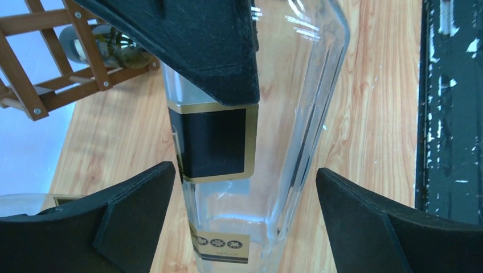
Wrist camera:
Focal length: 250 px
teleop check: sideways distance from claw to the point at (102, 49)? Use a full sentence.
Lining my fingers up with the point at (102, 49) takes a sideways move of 0.243m left.

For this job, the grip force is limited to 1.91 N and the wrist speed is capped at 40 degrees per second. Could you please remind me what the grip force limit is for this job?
1.91 N

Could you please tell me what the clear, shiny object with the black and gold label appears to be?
It appears to be a clear bottle.

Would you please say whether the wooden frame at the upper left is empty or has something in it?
It has a rounded, glassy-looking object in it.

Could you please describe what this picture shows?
Black gripper fingers surround a clear bottle-like container with black and gold labels above a wood-grain surface, with a wooden rack at the upper left and a dark speckled strip at the right.

